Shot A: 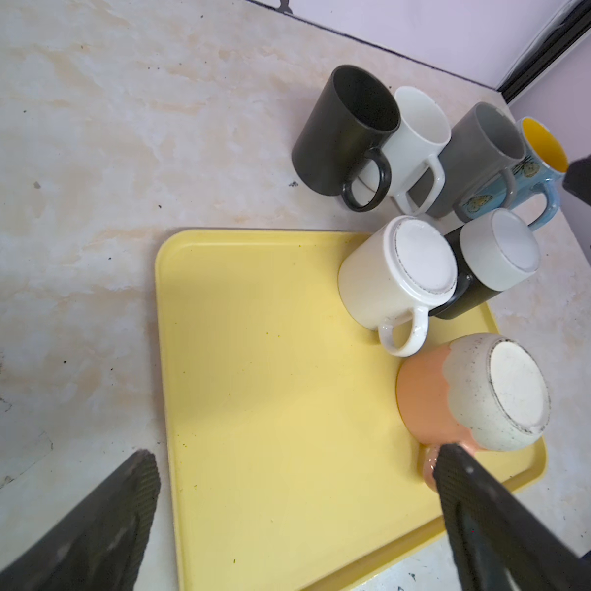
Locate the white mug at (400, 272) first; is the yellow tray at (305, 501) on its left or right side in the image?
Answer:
Left.
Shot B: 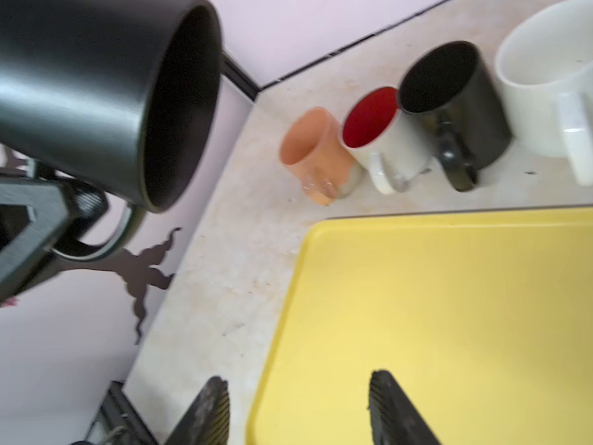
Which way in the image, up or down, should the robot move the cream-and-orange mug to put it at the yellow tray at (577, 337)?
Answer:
Down.
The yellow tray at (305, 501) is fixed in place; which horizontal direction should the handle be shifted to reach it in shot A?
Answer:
Left.
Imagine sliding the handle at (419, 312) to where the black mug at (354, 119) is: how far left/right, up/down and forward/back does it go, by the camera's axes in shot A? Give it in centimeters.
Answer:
Left: 5.2 centimeters, then up: 16.4 centimeters, then forward: 2.3 centimeters.
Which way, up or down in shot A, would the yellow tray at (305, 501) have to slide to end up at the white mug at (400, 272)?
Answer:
Up.
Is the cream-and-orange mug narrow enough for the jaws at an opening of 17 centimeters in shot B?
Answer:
Yes.
